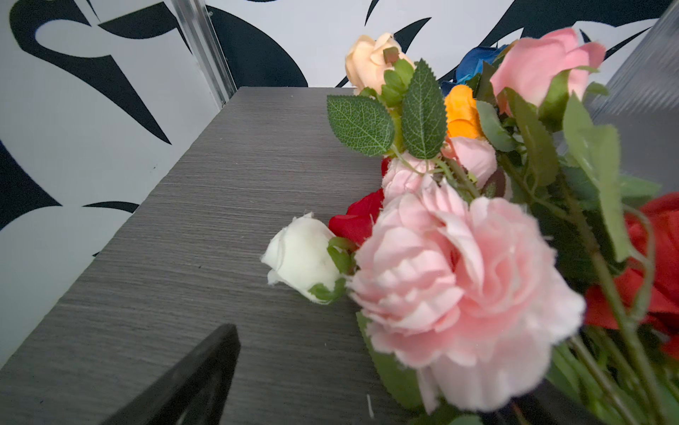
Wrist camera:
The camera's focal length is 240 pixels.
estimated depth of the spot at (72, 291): 0.192 m
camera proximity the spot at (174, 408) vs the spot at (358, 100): the spot at (174, 408)
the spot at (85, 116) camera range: 0.250 m
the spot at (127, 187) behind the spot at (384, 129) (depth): 0.149 m
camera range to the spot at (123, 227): 0.233 m
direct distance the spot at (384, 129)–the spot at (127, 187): 0.329 m
